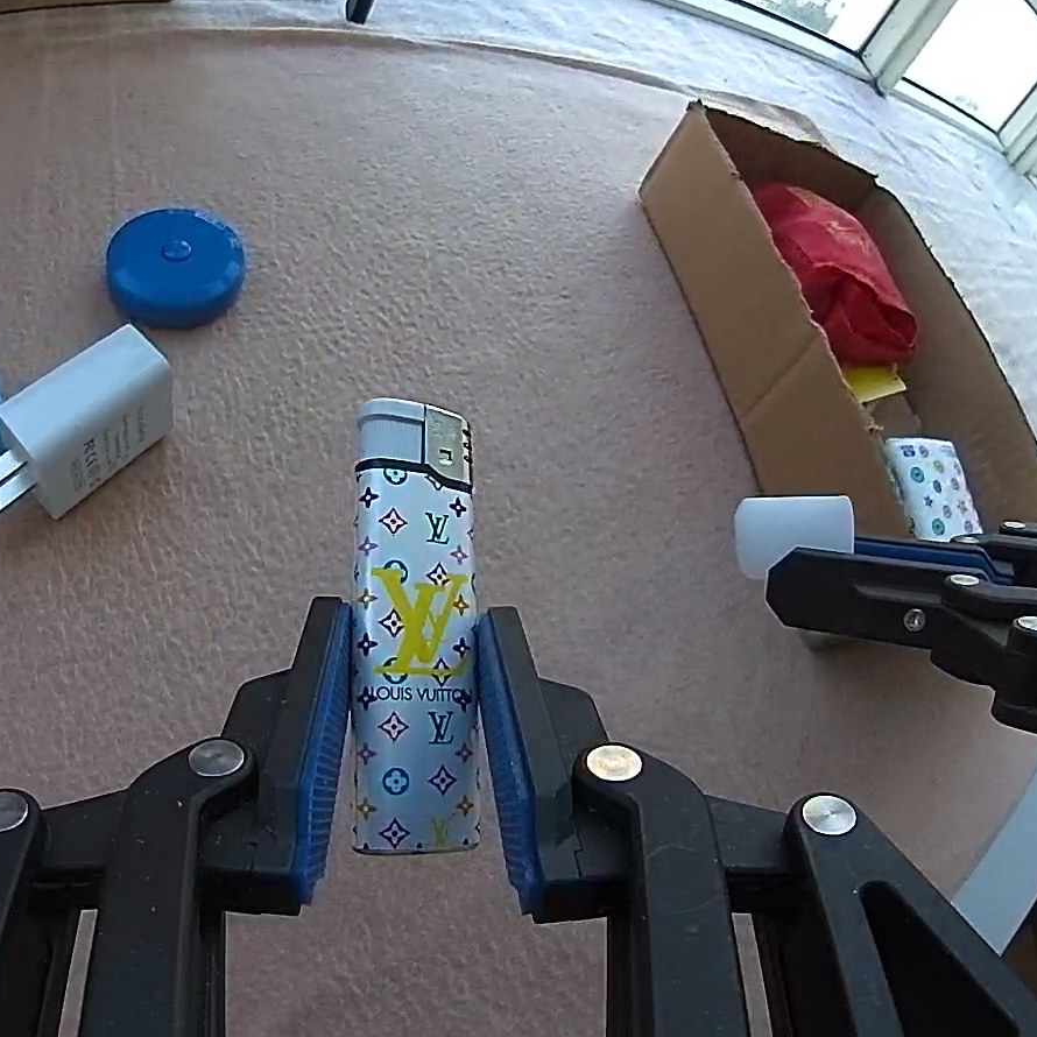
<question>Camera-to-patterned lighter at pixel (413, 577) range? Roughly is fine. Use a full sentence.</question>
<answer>The distance from the camera to the patterned lighter at pixel (413, 577) is 0.12 m.</answer>
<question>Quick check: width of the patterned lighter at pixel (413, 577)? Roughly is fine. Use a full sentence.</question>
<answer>The true width of the patterned lighter at pixel (413, 577) is 0.02 m.</answer>
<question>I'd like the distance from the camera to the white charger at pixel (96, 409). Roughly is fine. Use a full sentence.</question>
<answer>Relative to the camera, the white charger at pixel (96, 409) sits at a depth of 0.17 m.</answer>
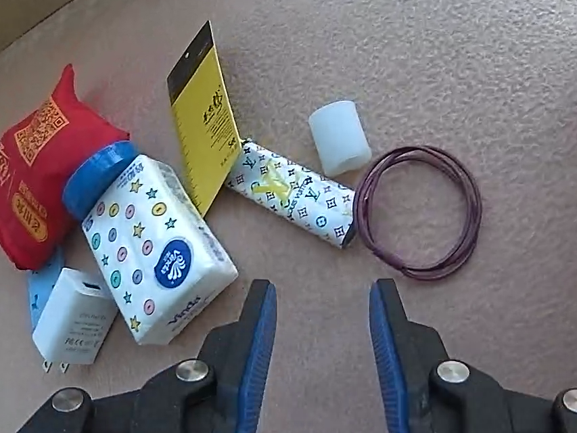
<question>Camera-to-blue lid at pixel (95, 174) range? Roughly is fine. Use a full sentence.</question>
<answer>The distance from the camera to the blue lid at pixel (95, 174) is 0.18 m.</answer>
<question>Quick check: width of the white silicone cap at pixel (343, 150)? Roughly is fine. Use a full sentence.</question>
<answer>The true width of the white silicone cap at pixel (343, 150) is 0.02 m.</answer>
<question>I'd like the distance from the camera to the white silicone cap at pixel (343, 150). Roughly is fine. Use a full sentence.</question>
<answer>Relative to the camera, the white silicone cap at pixel (343, 150) sits at a depth of 0.17 m.</answer>
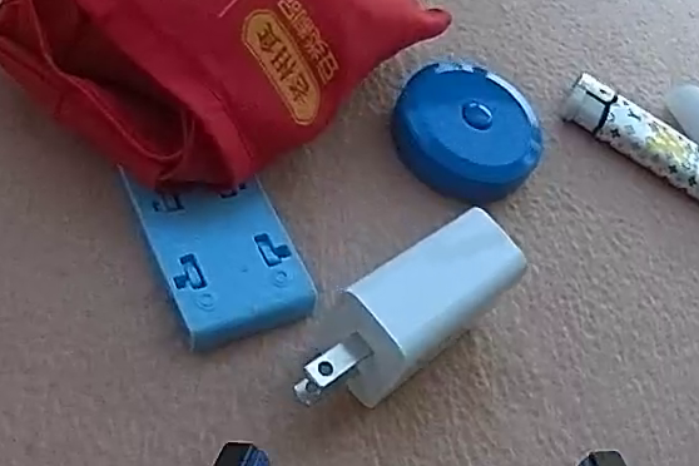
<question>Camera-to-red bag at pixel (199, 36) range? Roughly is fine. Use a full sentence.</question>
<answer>The distance from the camera to the red bag at pixel (199, 36) is 0.19 m.</answer>
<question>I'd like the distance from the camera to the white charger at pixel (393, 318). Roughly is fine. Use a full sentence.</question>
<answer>Relative to the camera, the white charger at pixel (393, 318) sits at a depth of 0.18 m.</answer>
